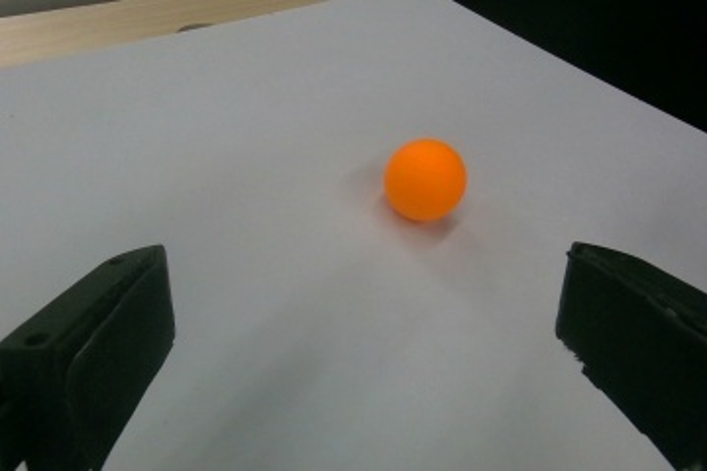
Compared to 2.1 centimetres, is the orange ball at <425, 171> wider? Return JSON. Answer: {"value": true}
